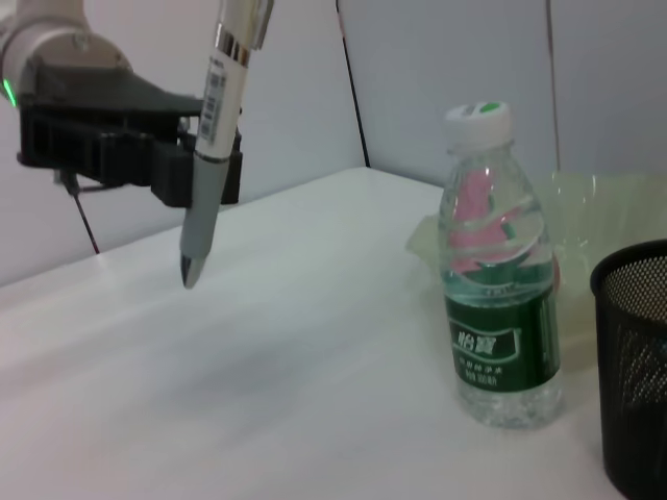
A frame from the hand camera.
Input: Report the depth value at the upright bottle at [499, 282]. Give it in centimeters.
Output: 32.4 centimeters
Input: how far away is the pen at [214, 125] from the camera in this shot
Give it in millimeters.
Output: 304 millimeters
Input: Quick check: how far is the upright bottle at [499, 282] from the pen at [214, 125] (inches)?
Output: 6.4 inches
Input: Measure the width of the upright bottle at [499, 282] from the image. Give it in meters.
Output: 0.060 meters
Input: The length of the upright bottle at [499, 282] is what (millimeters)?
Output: 181 millimeters
